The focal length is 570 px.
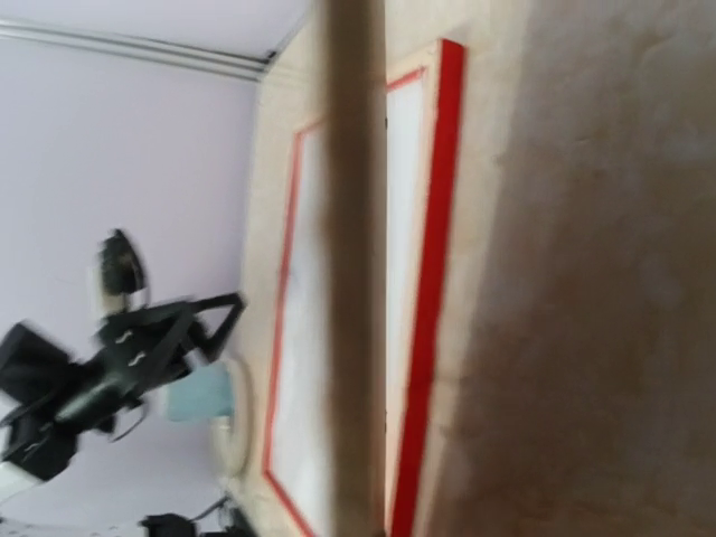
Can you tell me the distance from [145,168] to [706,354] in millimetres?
905

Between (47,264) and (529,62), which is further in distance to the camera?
(47,264)

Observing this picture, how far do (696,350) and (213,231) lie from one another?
86.7cm

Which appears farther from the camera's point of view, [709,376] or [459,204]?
[459,204]

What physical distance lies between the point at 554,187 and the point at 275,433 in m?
0.508

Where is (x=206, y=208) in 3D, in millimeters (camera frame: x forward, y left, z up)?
(972, 254, 105)

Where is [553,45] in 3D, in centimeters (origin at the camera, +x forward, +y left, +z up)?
(29.1, -11.0, 12.3)

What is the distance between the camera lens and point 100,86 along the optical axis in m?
0.903

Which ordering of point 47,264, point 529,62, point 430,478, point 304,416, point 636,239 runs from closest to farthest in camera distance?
1. point 636,239
2. point 529,62
3. point 430,478
4. point 304,416
5. point 47,264

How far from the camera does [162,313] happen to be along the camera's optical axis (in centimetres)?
46.0

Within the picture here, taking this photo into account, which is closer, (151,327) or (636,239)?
(636,239)

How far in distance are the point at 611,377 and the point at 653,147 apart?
0.337ft

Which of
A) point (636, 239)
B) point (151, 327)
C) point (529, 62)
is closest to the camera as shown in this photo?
point (636, 239)

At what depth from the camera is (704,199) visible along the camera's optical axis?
20.2 centimetres

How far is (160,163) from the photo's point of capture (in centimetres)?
94.1

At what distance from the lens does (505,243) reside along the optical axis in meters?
0.319

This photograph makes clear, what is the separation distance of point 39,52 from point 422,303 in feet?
2.794

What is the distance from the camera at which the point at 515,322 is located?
0.304 m

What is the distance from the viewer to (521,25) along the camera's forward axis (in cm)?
31.7

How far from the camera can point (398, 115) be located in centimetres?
44.4

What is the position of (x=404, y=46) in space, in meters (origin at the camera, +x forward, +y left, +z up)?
(0.460, -0.044, 0.187)

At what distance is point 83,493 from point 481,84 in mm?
927

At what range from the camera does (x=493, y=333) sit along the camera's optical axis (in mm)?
320
